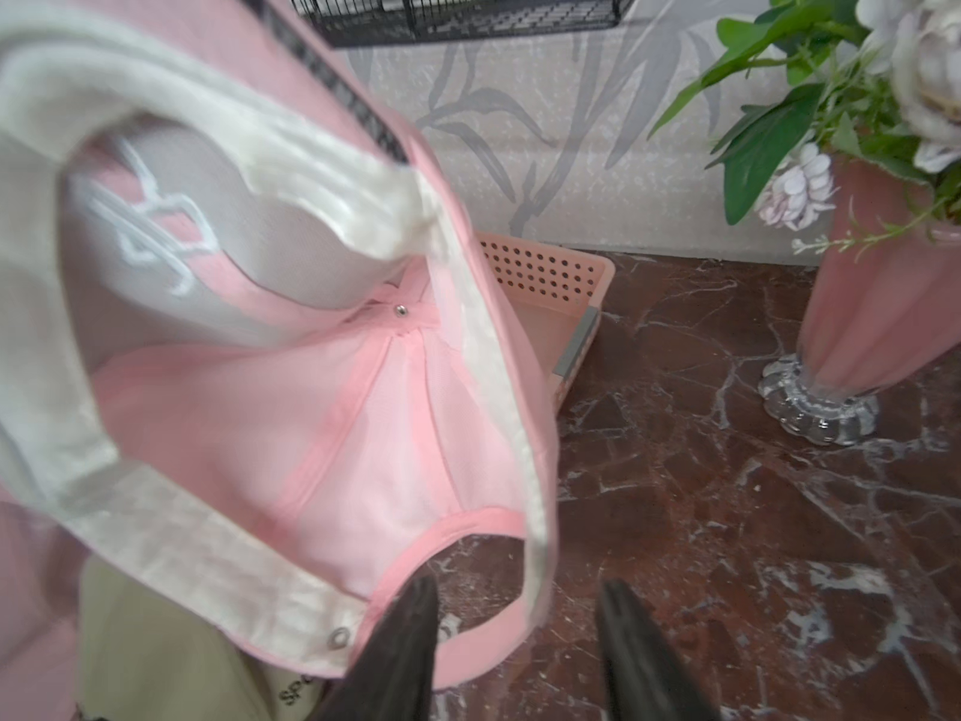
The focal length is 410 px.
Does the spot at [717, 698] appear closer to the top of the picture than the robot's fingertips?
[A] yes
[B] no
B
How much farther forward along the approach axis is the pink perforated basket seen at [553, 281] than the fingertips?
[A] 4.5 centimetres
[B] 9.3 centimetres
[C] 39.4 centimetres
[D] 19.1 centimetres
C
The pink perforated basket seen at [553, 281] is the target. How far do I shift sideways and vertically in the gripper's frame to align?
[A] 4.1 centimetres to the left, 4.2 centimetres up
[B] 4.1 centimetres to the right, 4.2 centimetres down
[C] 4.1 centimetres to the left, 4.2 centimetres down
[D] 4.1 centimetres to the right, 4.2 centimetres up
B
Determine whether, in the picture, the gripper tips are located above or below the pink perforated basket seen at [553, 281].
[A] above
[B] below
B
